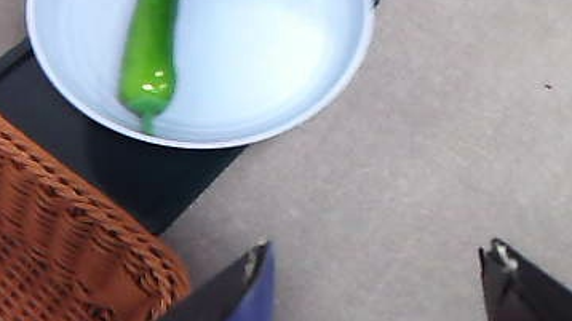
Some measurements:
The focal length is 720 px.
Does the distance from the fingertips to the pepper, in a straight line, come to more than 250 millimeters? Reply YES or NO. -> YES
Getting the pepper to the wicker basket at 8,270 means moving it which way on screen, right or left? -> Left
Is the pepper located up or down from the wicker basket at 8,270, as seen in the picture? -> Up
